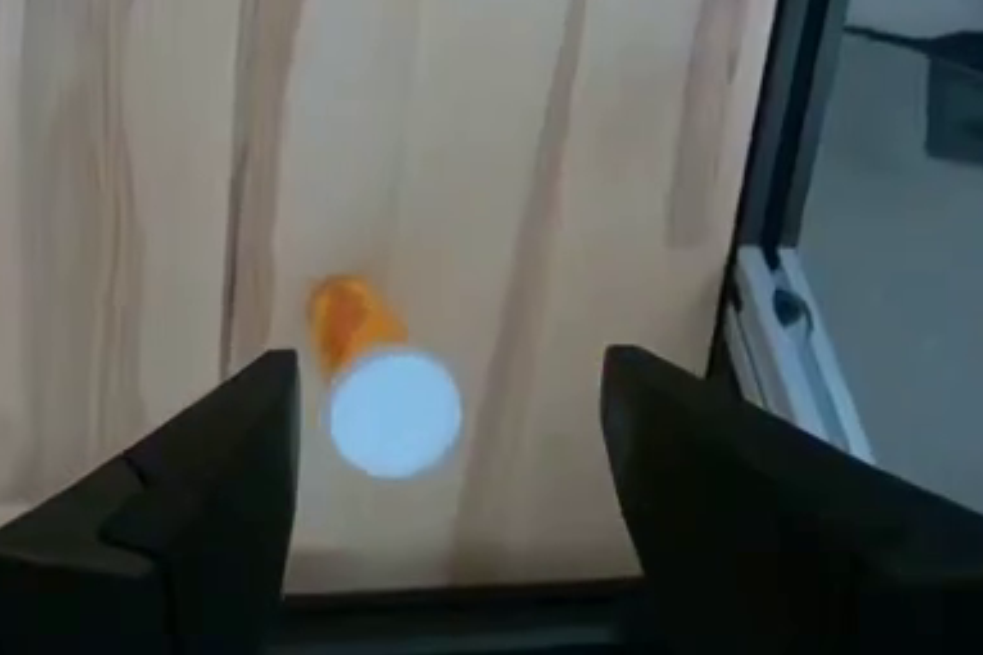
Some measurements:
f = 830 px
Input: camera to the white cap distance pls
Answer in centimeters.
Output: Approximately 16.7 cm
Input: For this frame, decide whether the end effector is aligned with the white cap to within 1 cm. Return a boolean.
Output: False
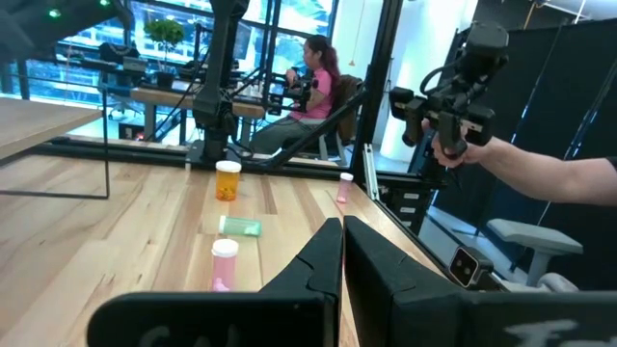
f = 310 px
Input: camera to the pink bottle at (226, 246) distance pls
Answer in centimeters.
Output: Approximately 33.4 cm
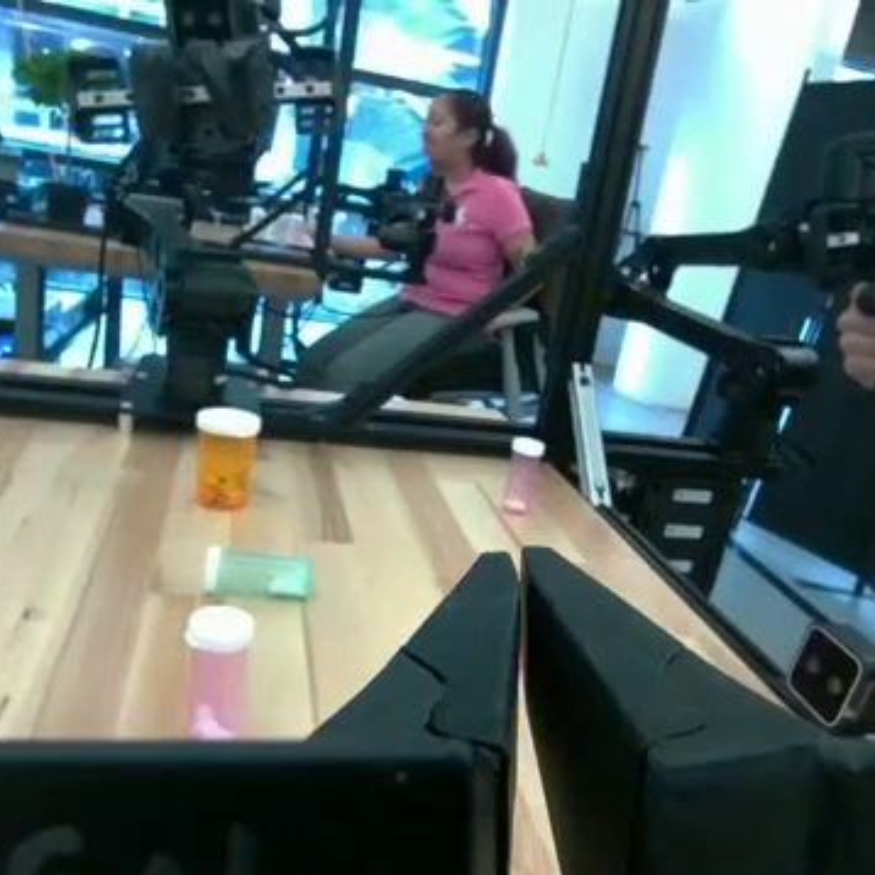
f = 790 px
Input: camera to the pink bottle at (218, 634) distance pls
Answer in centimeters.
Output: Approximately 33.0 cm
